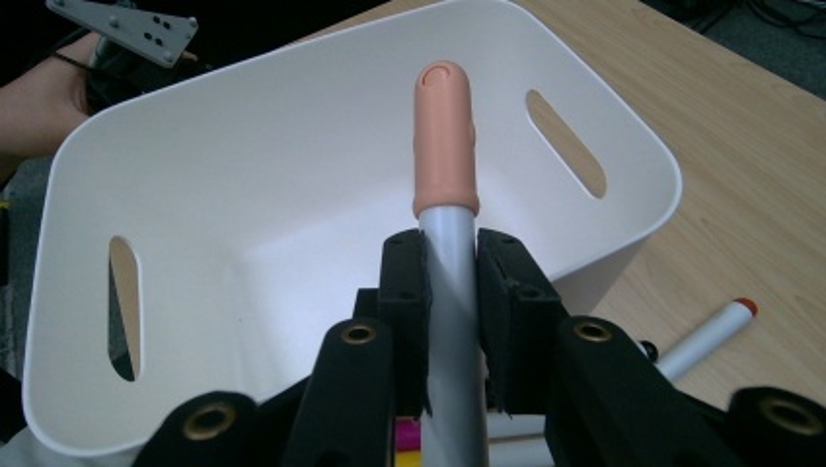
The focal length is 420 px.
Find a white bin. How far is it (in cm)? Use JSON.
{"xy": [61, 195], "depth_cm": 20.7}
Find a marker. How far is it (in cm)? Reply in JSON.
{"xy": [445, 185], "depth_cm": 10.7}
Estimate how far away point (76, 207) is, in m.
0.214
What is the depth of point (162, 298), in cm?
25.1
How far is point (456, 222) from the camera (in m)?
0.105
